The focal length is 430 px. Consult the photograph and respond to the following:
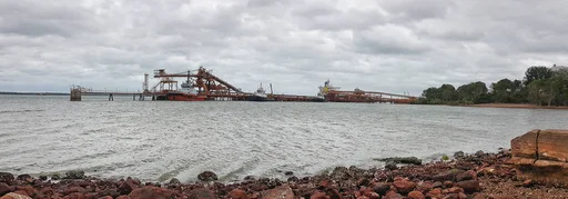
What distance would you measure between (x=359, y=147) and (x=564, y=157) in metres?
14.3

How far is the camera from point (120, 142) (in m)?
21.8

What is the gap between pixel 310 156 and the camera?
18.8 m

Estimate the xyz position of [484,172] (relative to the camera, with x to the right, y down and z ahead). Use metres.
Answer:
(5.04, 1.85, 11.07)

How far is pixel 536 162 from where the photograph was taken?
8688 millimetres

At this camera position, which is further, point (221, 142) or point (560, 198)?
point (221, 142)

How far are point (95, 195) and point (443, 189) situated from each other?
7251 mm

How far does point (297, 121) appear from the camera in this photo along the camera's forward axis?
144 ft

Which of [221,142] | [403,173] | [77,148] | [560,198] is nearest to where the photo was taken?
[560,198]

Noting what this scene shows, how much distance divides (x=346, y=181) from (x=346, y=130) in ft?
70.2

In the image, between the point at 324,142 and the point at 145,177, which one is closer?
the point at 145,177

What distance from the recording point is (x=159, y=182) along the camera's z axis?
1247 centimetres

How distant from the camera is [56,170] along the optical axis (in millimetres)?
14344

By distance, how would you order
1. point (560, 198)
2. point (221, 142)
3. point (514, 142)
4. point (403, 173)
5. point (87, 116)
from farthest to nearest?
point (87, 116), point (221, 142), point (403, 173), point (514, 142), point (560, 198)

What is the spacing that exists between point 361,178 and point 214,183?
4.14 m

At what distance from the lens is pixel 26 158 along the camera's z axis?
16384 mm

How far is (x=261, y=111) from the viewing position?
6861 centimetres

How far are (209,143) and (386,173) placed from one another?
1144cm

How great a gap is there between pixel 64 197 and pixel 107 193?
2.99 feet

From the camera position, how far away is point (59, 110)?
187 ft

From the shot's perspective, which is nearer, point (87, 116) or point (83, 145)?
point (83, 145)

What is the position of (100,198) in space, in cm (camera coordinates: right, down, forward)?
(-349, 188, 814)

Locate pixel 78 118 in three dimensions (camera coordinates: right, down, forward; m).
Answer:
(-19.77, 1.81, 41.00)
